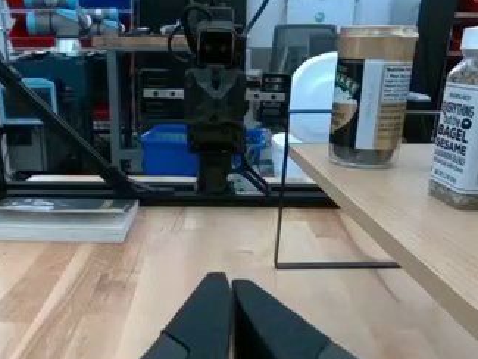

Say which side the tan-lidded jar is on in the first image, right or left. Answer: Right
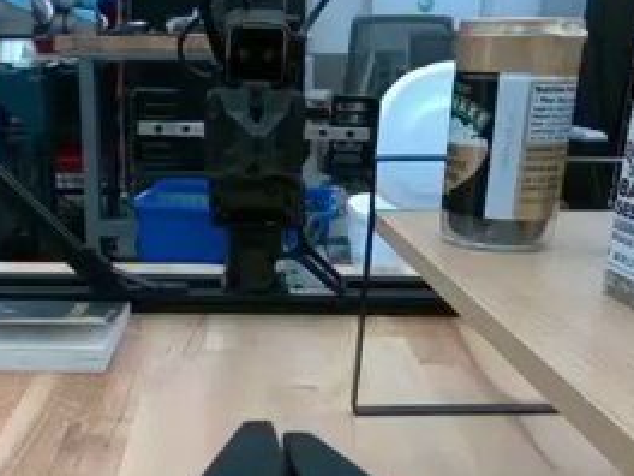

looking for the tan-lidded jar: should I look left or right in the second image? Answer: Right
